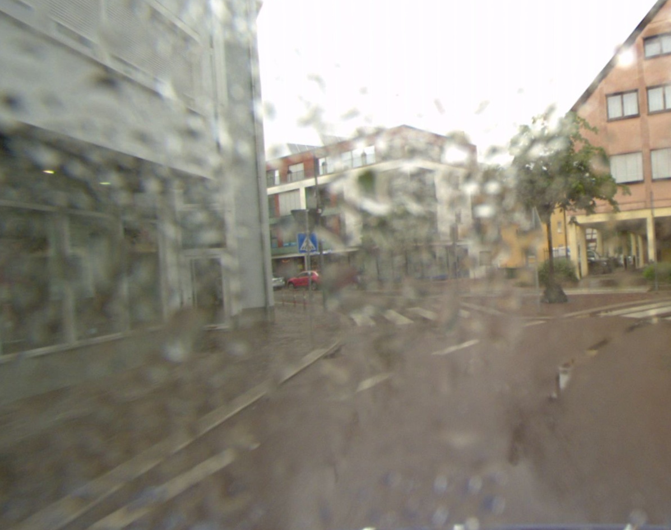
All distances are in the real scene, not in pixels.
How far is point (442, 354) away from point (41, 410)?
5.97 metres

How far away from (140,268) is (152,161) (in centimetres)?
262

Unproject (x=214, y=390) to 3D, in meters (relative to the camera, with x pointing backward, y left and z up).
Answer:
(-8.09, 1.62, -1.83)

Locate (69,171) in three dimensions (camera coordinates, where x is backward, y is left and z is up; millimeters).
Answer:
(-8317, 3533, 1309)

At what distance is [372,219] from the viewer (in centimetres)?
3826

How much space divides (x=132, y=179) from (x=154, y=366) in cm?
336

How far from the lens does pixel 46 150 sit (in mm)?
7594

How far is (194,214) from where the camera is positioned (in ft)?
50.0

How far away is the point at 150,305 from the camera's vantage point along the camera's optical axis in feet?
36.0

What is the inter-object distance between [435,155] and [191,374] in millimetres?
35927

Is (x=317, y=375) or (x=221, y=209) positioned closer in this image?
(x=317, y=375)

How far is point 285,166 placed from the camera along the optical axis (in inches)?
2095

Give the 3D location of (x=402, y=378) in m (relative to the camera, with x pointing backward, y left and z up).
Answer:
(-7.67, -1.07, -1.71)

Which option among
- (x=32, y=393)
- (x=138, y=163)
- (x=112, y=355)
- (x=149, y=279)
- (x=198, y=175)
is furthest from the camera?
(x=149, y=279)

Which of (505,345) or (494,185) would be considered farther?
(494,185)

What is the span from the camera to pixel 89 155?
7.91m

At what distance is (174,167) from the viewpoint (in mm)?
9586

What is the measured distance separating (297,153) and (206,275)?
115 ft

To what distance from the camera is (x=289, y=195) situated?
50.7 meters

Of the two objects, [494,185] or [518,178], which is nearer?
[518,178]

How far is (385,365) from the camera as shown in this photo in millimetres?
8930

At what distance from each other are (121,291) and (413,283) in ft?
96.4

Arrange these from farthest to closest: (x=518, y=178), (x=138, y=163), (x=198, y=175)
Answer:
(x=518, y=178), (x=198, y=175), (x=138, y=163)
